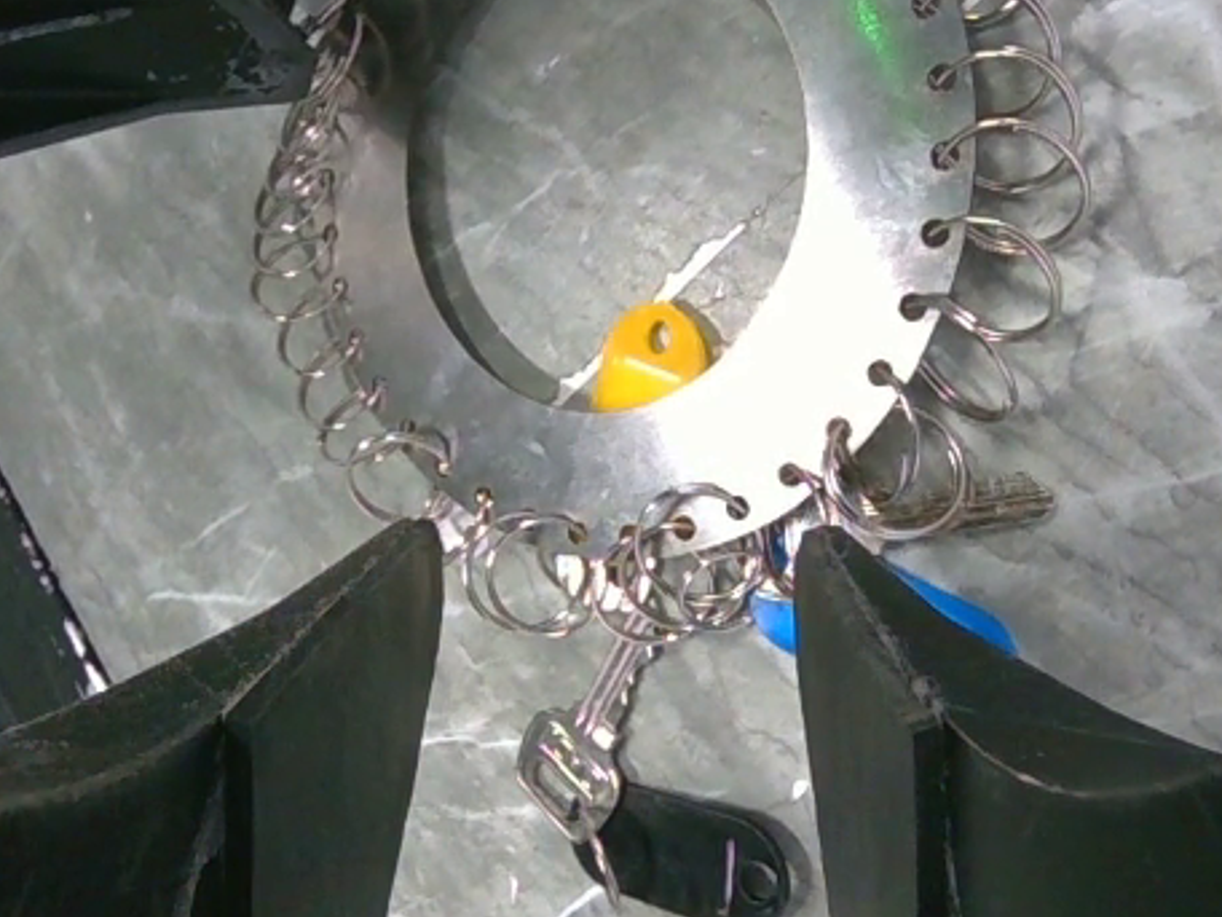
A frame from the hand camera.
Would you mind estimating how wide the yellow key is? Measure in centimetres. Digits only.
2.2
